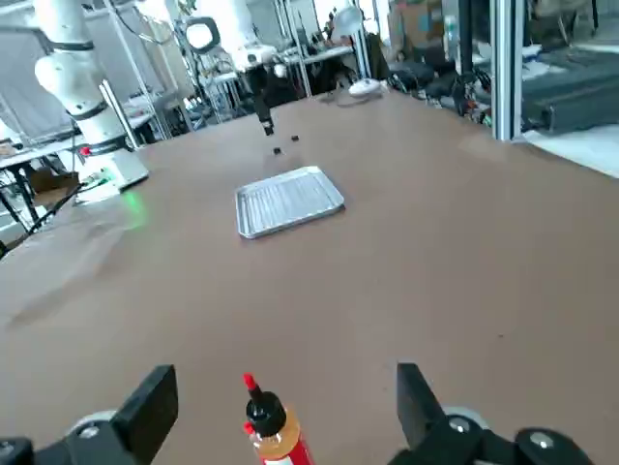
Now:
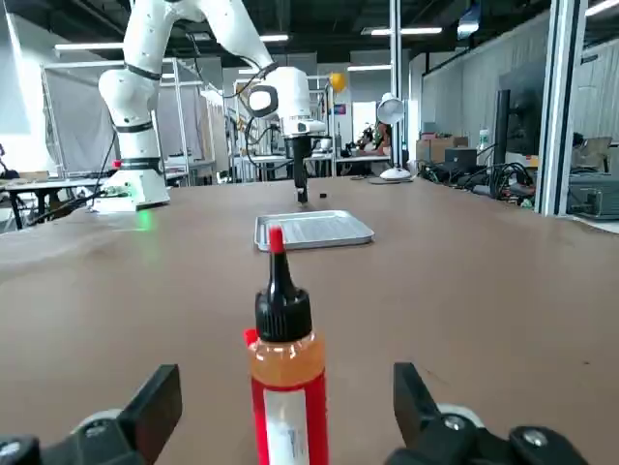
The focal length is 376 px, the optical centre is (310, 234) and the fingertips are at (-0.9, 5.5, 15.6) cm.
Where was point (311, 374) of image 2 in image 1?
[292, 443]
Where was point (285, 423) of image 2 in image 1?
out of view
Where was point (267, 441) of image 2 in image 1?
out of view
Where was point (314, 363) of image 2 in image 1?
[294, 440]
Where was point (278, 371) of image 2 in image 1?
[271, 451]
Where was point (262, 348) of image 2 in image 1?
[257, 439]
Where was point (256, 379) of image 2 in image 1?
[259, 456]
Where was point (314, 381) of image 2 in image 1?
[296, 448]
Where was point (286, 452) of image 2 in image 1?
out of view
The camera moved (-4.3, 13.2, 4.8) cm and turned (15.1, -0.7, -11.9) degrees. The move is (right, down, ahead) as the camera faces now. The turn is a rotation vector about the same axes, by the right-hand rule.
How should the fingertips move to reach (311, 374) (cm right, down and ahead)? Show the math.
Same point in image 1: (292, 443)
Lens distortion: small
With the camera's turn undone = (292, 443) rotated by (-15.1, 0.7, 11.9) degrees = (230, 588)
Parallax in y = 588 - 374 = 214 px
Pixels from centre = 588 - 234 = 354 px
Depth = (focal length * move down - pixels from centre * move ahead) / parallax = (376 * 13.2 - 354 * 4.8) / 214 = (4963.2 - 1699.2) / 214 = 3264 / 214 = 15.3 cm
Right of the camera = (x - centre x) * depth / focal length = (311 - 310) * 15.3 / 376 = 0.0 cm
Down from the camera = (y - centre y) * depth / focal length = (374 - 234) * 15.3 / 376 = 5.7 cm
From the fingertips = (right, down, depth) - fingertips = (0.0, 5.7, 15.3) - (-0.9, 5.5, 15.6) = (0.9, 0.2, -0.3) cm
Would closing now pinch that exact spot? yes
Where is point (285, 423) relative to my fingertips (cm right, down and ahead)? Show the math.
Same point in image 1: out of view, so can't triangulate
Estimated depth: about 14.9 cm
Right of the camera = (x - centre x) * depth / focal length = (285 - 310) * 14.9 / 376 = -1.0 cm
Down from the camera = (y - centre y) * depth / focal length = (423 - 234) * 14.9 / 376 = 7.5 cm
From the fingertips = (right, down, depth) - fingertips = (-1.0, 7.5, 14.9) - (-0.9, 5.5, 15.6) = (-0.1, 2.0, -0.7) cm
Would closing now pinch that exact spot? no
